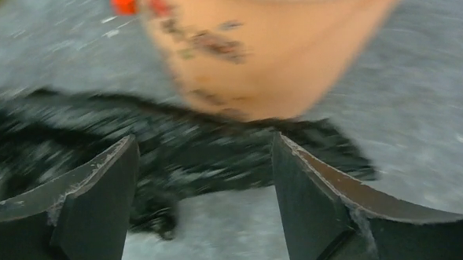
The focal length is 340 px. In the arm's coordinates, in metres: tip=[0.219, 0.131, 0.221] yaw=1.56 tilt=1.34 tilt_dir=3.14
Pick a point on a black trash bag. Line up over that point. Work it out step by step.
Black trash bag: at (7, 138)
Where the gripper would land: (210, 214)
Offset right in the image ≈ -0.162 m
Offset up in the image ≈ 0.043 m
Image right, in the arm's axes = (cos(yaw), sin(yaw)) = (cos(1.56), sin(1.56)) = (0.011, 1.000)
Image up, in the arm's axes = (-sin(yaw), cos(yaw)) = (-1.000, 0.011)
Move = offset right * image right + offset up * image up = -0.162 * (0.011, 1.000) + 0.043 * (-1.000, 0.011) = (-0.045, -0.162) m
New position = tip + move = (0.219, 0.131) + (-0.045, -0.162) = (0.174, -0.031) m
Distance to move = sqrt((-0.045)^2 + (-0.162)^2) = 0.168 m
Lined up to begin with (within 0.02 m)? 0.168 >= 0.02, so no
